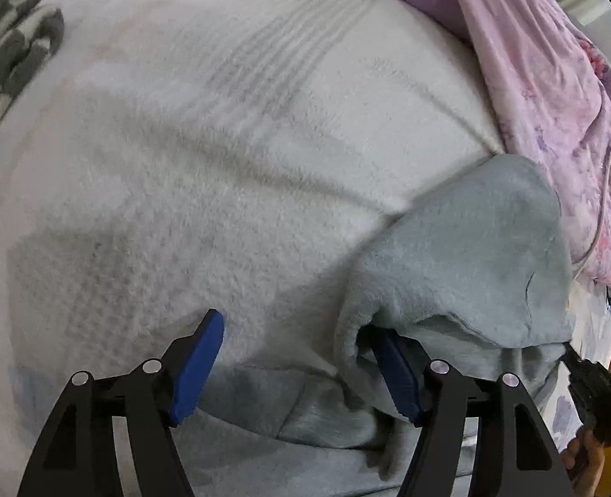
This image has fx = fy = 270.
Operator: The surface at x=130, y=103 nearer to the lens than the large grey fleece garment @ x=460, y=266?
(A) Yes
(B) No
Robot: (A) Yes
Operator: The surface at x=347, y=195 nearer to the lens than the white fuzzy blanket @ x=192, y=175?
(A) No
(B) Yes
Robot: (A) No
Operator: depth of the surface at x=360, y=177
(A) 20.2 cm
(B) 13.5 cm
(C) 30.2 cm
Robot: (B) 13.5 cm
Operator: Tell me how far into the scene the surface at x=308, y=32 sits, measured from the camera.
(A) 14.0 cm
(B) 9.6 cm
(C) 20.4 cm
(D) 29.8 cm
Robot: (A) 14.0 cm
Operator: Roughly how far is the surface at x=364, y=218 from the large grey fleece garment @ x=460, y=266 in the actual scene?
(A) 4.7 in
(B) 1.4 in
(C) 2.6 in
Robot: (C) 2.6 in
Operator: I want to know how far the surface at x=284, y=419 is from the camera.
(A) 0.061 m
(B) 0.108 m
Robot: (B) 0.108 m
